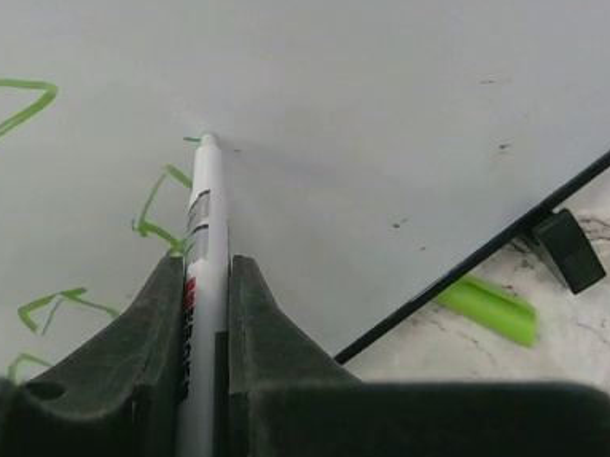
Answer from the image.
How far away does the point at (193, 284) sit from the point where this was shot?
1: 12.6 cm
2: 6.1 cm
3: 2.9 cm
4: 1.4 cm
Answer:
1
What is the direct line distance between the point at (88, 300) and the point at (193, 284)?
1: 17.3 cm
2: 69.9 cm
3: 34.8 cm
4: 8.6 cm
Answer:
4
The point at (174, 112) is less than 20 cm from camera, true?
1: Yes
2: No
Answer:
1
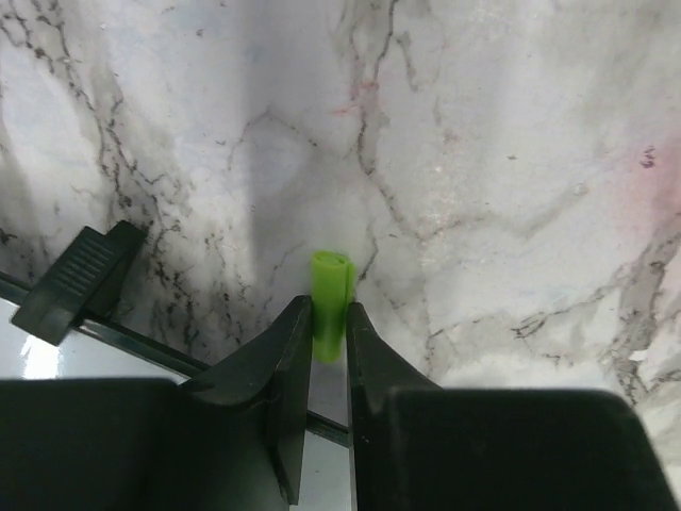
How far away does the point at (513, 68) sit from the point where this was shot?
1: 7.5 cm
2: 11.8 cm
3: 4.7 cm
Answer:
2
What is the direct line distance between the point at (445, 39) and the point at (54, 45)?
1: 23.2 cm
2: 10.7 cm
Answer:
2
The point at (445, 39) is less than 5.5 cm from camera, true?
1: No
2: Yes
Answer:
1
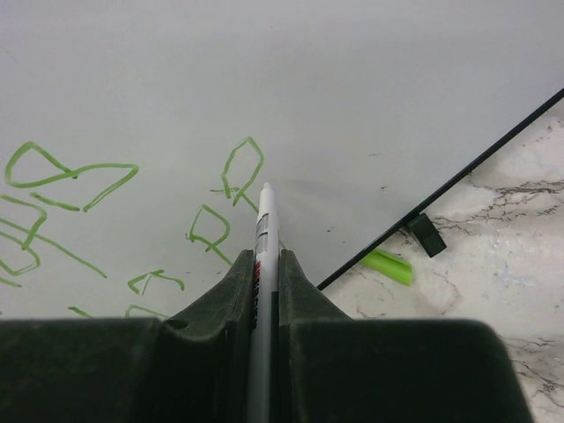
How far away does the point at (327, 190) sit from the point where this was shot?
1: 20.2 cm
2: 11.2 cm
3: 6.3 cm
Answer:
1
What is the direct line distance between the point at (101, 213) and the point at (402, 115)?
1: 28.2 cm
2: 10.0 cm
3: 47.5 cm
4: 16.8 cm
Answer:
4
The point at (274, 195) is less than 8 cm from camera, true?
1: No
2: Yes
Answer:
1
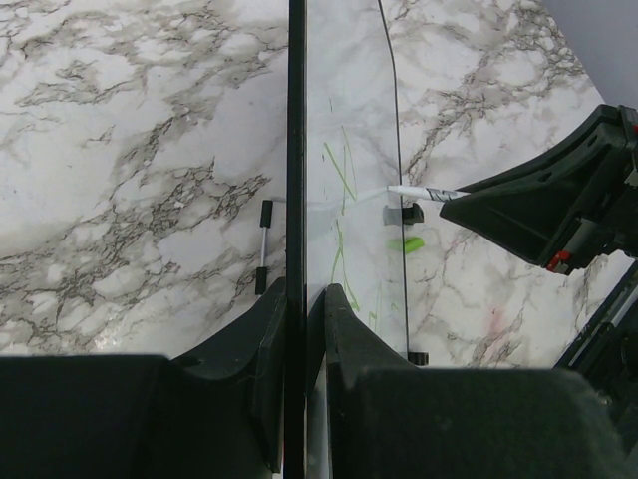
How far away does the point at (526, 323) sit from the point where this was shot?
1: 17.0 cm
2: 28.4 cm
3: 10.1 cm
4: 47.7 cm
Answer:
4
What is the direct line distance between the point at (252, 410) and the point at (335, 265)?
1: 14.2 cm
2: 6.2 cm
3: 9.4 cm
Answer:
3
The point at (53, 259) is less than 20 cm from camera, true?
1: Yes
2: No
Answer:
2
